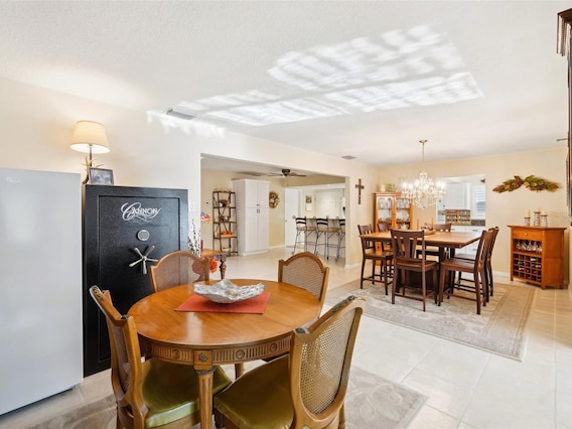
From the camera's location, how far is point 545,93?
8.87 ft

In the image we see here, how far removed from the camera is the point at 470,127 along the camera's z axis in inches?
148

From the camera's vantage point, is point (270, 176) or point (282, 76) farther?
point (270, 176)

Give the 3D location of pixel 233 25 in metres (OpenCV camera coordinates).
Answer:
(-0.31, -1.11, 1.66)

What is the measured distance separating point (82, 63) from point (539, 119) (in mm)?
4657

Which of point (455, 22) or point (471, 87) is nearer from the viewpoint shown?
point (455, 22)

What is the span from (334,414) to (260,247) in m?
7.25

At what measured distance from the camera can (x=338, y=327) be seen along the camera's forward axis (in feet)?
3.71

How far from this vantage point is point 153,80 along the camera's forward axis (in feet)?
7.47

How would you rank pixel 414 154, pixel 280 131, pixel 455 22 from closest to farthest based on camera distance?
pixel 455 22 → pixel 280 131 → pixel 414 154

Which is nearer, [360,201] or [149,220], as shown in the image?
[149,220]

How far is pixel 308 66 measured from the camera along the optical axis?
7.08ft

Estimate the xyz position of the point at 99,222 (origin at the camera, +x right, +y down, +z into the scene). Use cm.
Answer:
(-151, 6, 224)

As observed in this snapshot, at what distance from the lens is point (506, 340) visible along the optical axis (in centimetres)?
286

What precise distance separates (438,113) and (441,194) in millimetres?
2809

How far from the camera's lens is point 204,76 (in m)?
2.26

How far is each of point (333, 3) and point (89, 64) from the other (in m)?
1.75

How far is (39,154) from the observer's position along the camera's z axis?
2282 millimetres

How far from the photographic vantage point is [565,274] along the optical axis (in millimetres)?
4864

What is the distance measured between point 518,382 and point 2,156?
427 cm

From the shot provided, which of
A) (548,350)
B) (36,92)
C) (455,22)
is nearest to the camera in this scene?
(455,22)

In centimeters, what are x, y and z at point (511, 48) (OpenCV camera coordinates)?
(149, -110, 197)

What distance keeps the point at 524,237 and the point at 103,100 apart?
6.32 meters
